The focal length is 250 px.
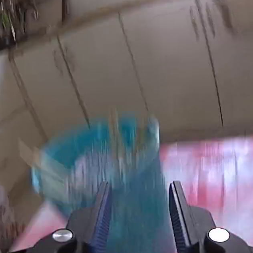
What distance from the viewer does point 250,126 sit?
117.0 centimetres

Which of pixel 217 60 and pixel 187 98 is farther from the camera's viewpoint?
pixel 187 98

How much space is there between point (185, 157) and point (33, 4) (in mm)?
1763

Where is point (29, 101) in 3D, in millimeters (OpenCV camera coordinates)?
(-634, -164, 1512)

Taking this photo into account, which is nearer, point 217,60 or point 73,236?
point 73,236

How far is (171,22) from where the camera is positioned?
1.051 m

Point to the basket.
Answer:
[111,178]

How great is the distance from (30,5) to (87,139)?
5.909 ft

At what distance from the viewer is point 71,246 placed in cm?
7.4

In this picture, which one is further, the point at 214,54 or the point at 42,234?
the point at 214,54

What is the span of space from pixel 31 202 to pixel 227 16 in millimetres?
1344

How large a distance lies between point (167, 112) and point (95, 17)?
2.033 feet

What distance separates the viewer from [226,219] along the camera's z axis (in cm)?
29.3

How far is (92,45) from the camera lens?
4.000ft

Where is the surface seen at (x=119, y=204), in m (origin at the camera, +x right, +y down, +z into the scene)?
(-0.006, 0.066, 0.201)

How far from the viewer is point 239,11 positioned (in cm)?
82.4

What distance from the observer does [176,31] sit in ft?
3.485

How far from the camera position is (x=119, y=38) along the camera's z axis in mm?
1162
